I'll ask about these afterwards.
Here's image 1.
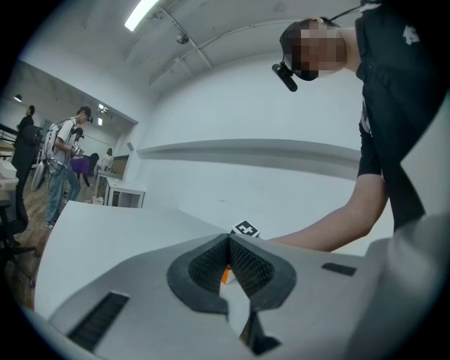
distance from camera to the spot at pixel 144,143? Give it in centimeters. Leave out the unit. 172.3
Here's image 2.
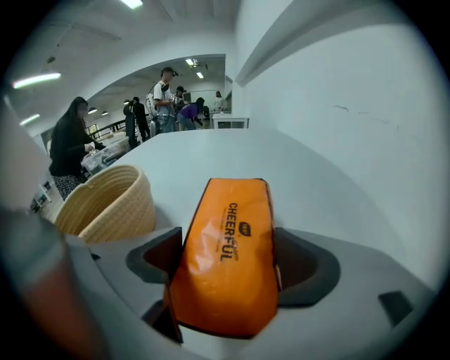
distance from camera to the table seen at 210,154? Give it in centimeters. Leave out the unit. 39.6
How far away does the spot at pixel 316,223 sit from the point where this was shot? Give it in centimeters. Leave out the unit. 15.5
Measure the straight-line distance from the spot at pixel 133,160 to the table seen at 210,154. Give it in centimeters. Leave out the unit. 36.2
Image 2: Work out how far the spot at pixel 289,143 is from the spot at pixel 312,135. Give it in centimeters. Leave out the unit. 13.1
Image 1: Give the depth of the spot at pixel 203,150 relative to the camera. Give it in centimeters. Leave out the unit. 113.2
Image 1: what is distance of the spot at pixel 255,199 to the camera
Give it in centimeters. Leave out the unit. 78.9
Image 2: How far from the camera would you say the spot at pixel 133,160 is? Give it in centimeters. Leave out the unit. 39.1
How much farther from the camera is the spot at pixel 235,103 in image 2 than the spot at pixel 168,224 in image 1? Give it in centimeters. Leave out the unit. 139.0
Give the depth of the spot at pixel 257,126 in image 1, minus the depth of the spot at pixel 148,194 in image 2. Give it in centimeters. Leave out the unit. 59.4
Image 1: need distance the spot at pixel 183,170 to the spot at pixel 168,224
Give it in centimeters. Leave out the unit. 69.3
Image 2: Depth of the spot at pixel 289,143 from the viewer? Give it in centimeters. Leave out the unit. 50.8
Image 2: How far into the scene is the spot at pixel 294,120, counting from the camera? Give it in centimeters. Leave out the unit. 56.8
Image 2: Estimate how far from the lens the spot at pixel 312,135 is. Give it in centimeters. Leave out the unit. 44.0
